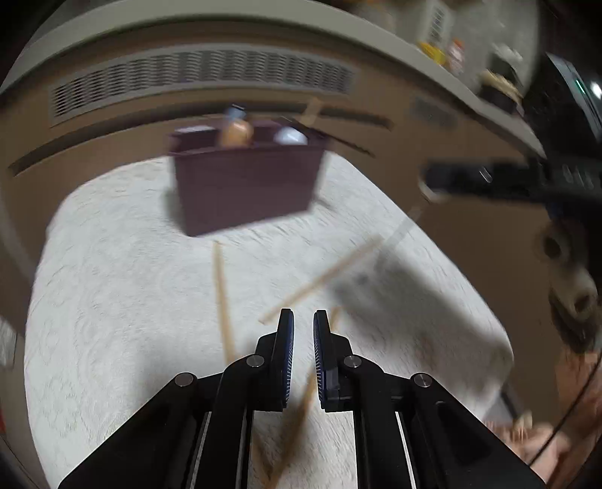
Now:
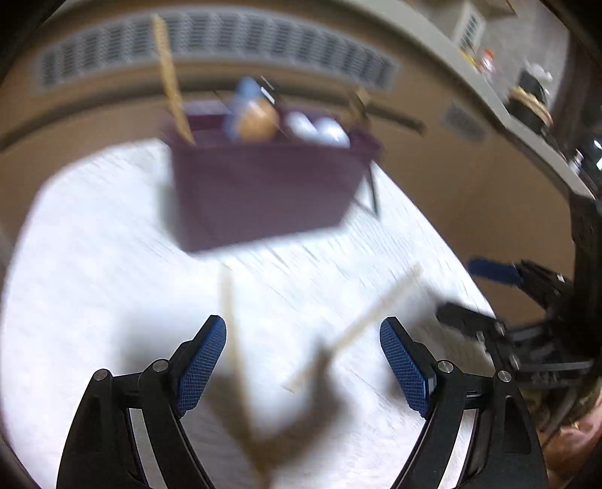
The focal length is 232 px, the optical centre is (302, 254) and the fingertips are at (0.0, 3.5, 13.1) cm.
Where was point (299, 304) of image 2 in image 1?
[273, 265]
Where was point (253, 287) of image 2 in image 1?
[237, 255]
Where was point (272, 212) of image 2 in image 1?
[250, 201]
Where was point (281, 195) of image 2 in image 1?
[255, 188]
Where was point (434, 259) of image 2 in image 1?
[395, 231]
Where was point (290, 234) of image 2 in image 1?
[267, 218]
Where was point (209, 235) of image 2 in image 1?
[205, 223]
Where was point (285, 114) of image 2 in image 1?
[256, 126]
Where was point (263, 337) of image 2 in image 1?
[244, 288]
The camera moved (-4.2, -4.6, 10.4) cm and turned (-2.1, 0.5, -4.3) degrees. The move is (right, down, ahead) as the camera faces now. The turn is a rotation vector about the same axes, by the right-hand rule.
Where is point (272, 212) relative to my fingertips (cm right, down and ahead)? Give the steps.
Same point in image 1: (250, 201)
Lens distortion: too large to triangulate
Depth by eye ≈ 18.1 cm
Right of the camera = (x - centre x) · depth / focal length = (272 - 302) · 18.1 / 232 = -2.3 cm
Down from the camera = (y - centre y) · depth / focal length = (212 - 254) · 18.1 / 232 = -3.3 cm
From the fingertips = (right, down, depth) - fingertips = (-2.3, -3.3, 18.1) - (0.0, 3.5, 13.1) = (-2.3, -6.8, 5.0) cm
If I closed now, would that point be between the fingertips? no
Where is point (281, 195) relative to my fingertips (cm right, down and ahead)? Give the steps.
Same point in image 1: (255, 188)
Lens distortion: too large to triangulate
Depth by eye ≈ 17.1 cm
Right of the camera ≈ -1.5 cm
Down from the camera ≈ -4.5 cm
From the fingertips = (right, down, depth) - fingertips = (-1.5, -4.5, 17.1) - (0.0, 3.5, 13.1) = (-1.5, -8.0, 4.0) cm
If I closed now, would that point be between the fingertips? no
